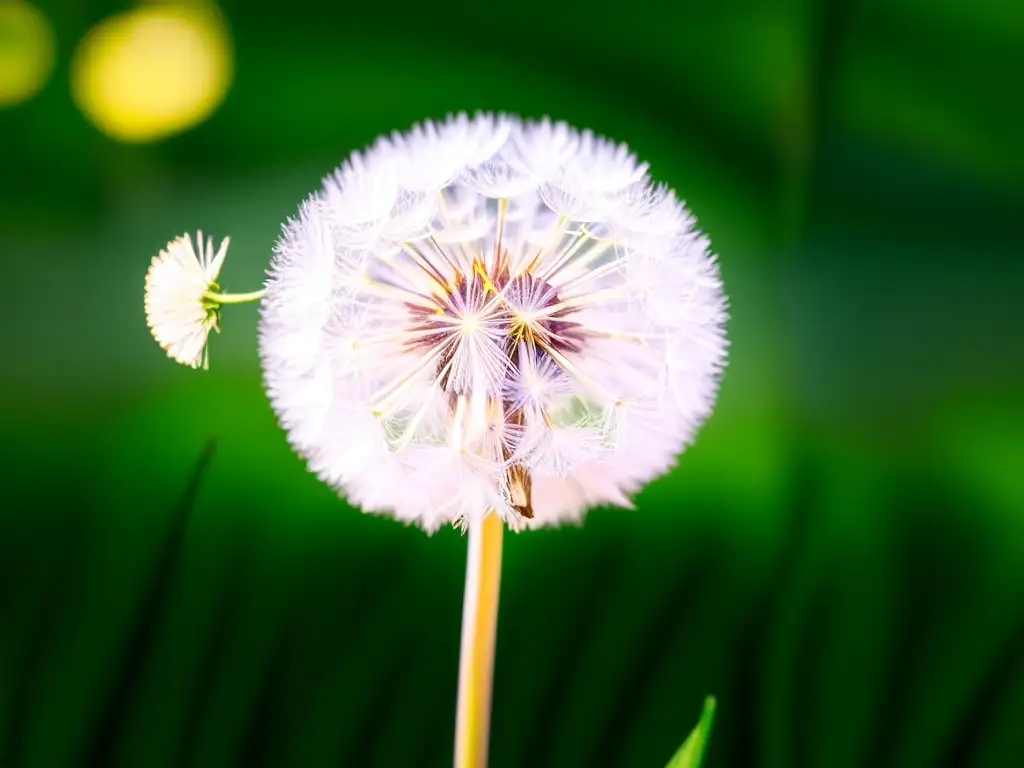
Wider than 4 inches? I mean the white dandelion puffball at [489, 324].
No

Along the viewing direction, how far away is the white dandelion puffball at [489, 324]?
12.8 centimeters

